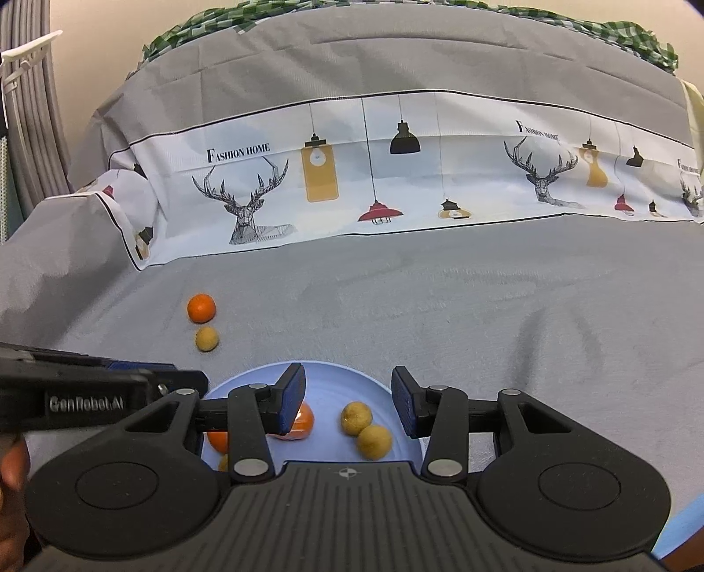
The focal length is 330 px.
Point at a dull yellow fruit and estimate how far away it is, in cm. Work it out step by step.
Position in the image: (355, 416)
Opposite edges: (342, 428), (368, 406)
Size in the image = √((368 − 342)² + (428 − 406)²) = 34 px
Actual size ≈ 2.6 cm
Depth = focal length × actual size ÷ size in the image = 330 × 2.6 ÷ 34 = 25.2 cm
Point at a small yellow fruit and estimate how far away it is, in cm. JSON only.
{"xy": [206, 336], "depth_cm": 34.3}
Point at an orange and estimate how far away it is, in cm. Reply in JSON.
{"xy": [201, 306], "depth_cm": 38.1}
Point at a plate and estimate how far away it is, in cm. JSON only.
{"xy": [333, 386], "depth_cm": 28.2}
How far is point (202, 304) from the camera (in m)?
0.383
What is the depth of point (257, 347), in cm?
35.1
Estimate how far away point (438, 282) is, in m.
0.409
